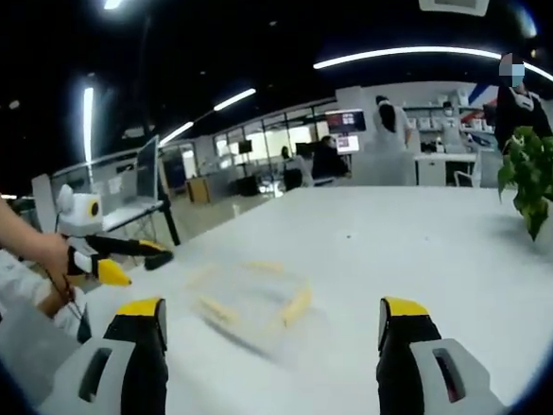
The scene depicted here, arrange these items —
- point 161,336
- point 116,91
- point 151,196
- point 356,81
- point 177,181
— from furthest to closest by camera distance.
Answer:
point 177,181
point 356,81
point 116,91
point 151,196
point 161,336

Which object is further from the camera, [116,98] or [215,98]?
[215,98]

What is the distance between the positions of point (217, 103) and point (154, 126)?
1763mm

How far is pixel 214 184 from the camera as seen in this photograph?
195.28 inches

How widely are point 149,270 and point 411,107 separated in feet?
18.509

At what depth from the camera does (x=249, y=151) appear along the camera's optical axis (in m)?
4.929

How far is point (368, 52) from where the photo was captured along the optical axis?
252.3cm

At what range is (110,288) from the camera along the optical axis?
0.373 m

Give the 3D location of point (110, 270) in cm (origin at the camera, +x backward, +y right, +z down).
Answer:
(-16.4, -19.2, 7.4)

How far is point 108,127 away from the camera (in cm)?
308.0

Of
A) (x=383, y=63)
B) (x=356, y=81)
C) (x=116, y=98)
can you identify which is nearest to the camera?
(x=116, y=98)

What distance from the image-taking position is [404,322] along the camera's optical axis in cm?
6.8

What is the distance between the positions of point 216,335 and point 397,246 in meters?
0.410

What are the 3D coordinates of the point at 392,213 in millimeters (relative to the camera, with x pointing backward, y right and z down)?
(-590, 388, 19)

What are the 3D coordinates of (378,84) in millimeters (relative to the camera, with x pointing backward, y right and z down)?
(-3948, 2647, -3143)

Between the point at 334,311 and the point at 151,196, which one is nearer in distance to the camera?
the point at 334,311

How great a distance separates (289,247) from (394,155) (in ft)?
7.420

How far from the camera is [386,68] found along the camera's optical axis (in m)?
3.520

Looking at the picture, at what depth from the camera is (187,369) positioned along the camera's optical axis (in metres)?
0.184

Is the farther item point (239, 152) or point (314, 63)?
point (239, 152)

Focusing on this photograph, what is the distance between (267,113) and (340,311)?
219.67 inches

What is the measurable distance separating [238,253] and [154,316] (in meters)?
0.454

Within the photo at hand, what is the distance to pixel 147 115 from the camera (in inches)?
26.74
